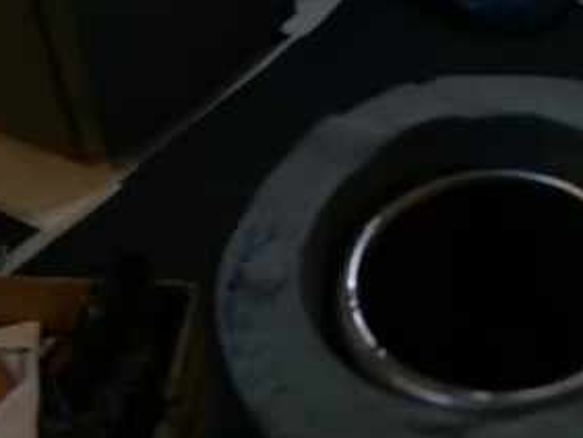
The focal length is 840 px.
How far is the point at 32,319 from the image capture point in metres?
0.921

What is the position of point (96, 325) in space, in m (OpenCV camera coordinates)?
(-0.164, 0.088, 0.764)

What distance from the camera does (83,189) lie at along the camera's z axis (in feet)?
4.105

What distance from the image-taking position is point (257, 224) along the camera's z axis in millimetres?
73

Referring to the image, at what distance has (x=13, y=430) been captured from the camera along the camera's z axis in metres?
0.796

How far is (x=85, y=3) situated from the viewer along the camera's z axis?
1.106 meters

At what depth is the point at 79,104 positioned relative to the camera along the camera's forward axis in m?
1.197

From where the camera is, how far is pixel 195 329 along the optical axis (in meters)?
0.834

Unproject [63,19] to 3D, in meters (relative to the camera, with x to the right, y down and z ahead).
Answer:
(-0.291, -0.258, 1.105)

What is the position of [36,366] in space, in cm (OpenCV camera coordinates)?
(-23.1, 13.2, 83.2)

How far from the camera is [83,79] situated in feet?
3.813

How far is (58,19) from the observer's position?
43.64 inches
